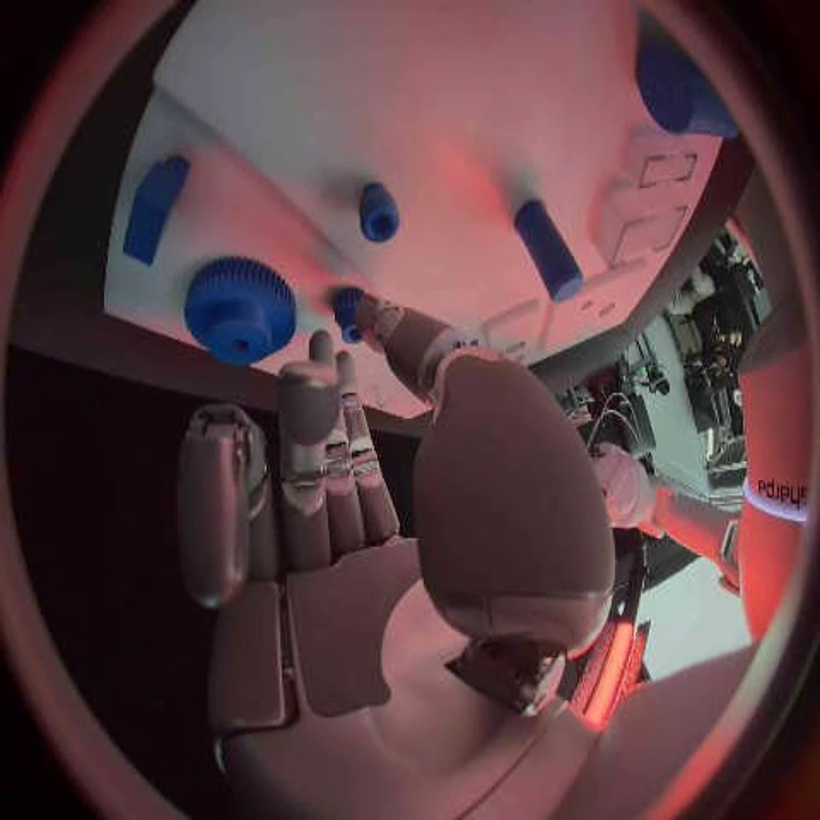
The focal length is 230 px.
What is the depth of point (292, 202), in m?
0.062
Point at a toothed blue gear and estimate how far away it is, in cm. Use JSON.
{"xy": [240, 308], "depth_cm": 8.9}
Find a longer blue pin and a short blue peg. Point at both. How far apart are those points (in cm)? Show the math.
Longer blue pin: pixel (547, 248), depth: about 7.6 cm
Short blue peg: pixel (376, 209), depth: about 6.2 cm
Difference across the image: about 6.9 cm
Depth difference = 7.6 - 6.2 = 1.4 cm
Distance = sqrt(difference across the image^2 + depth difference^2) = sqrt(6.9^2 + 1.4^2) = 7.0 cm
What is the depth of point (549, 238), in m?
0.076
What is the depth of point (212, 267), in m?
0.076
